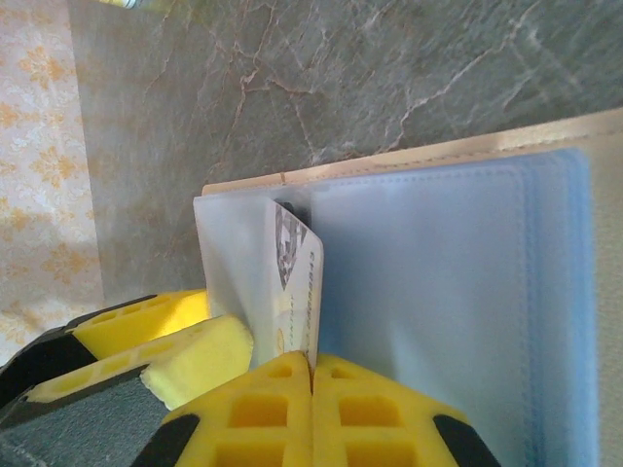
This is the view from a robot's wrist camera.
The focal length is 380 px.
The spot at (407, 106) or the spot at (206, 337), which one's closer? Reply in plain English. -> The spot at (206, 337) and the spot at (407, 106) differ in depth, and the closer of them is the spot at (407, 106).
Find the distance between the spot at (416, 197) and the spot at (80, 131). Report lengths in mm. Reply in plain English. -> The spot at (416, 197) and the spot at (80, 131) are 633 millimetres apart.
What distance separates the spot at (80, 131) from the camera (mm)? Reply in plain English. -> The spot at (80, 131) is at a depth of 568 millimetres.
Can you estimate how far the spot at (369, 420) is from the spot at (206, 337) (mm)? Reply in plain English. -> The Euclidean distance from the spot at (206, 337) to the spot at (369, 420) measures 65 millimetres.
